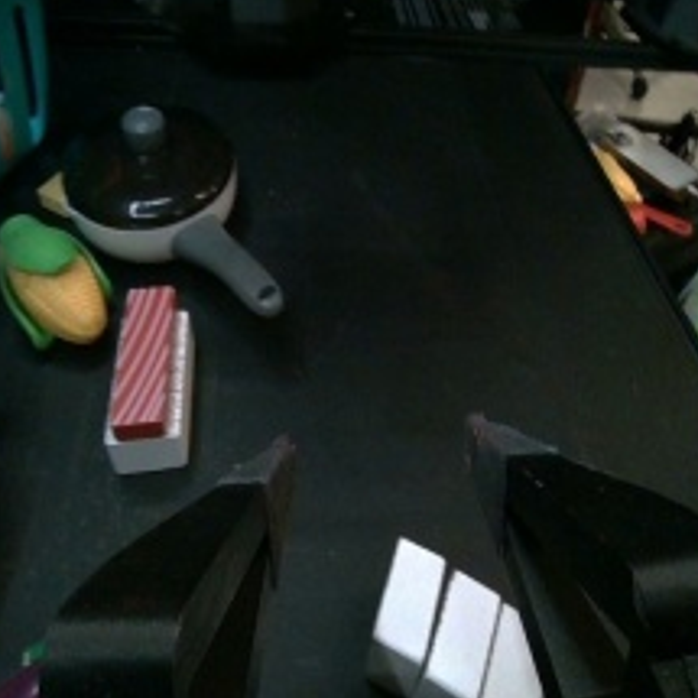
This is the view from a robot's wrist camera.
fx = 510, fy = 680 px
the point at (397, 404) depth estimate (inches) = 11.7
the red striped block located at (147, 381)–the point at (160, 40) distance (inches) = 13.3
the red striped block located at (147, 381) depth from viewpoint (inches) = 10.0
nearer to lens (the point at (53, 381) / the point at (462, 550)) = point at (462, 550)
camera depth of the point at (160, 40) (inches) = 19.2
